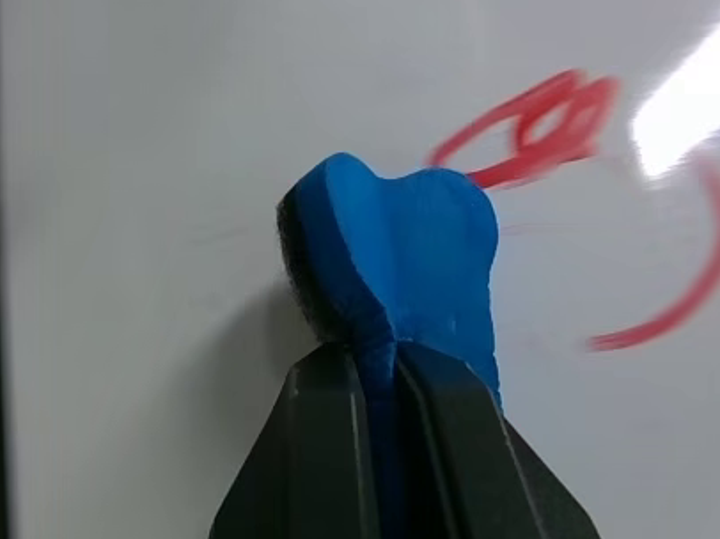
Query: In this picture, how far from the camera is the surface at 234,96? Answer in metres.
Result: 0.144
Query: How much distance separates the camera from the drawings at 568,133? Answer in metres.
Result: 0.135
Query: Is the separation between the eraser at 399,266 and the camera under 0.08 meters? True or false?
Result: false
Query: So how far away from us is the surface at 437,320 in this picture? Answer in metres.
Result: 0.105
Query: Work out which of the surface at 547,527 and the surface at 463,137 is closer to the camera.
Result: surface at 547,527
Query: how far away is the drawings at 568,133 from the eraser at 399,266
Answer in metres.
Result: 0.050
